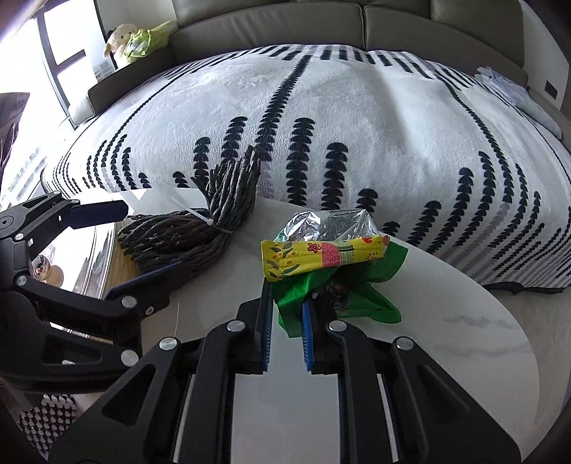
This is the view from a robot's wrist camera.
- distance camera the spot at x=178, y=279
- Close to 109 mm.
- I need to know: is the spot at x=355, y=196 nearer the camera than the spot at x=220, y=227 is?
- no
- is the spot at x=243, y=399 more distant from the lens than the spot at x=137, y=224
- no
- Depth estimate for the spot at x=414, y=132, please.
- Its depth is about 258 mm.
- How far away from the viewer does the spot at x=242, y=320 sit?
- Approximately 82 mm.
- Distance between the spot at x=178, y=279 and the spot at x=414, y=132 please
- Close to 335 mm.
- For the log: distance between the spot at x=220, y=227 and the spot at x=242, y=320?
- 115 mm or so.
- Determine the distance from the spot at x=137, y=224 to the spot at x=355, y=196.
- Straight line: 248 mm.
